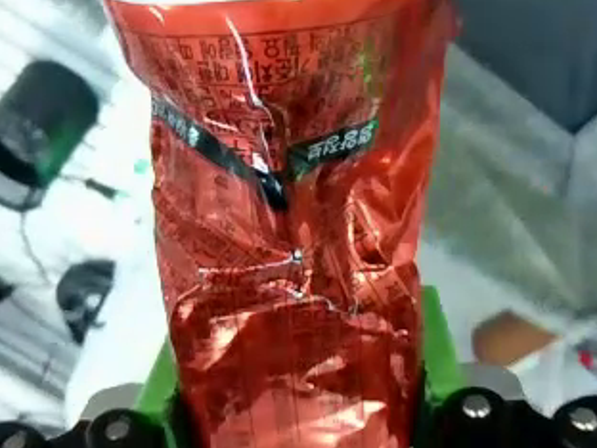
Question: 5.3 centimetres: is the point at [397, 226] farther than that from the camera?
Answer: yes

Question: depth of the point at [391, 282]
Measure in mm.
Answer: Estimated at 122 millimetres.

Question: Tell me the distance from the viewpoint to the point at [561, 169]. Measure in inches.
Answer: Maybe 12.4 inches.

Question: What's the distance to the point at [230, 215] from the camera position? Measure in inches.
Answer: Around 4.5 inches.

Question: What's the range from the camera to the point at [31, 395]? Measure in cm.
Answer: The point at [31, 395] sits about 79.1 centimetres away.

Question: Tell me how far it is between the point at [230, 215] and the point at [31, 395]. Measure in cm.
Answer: Approximately 77.6 centimetres.

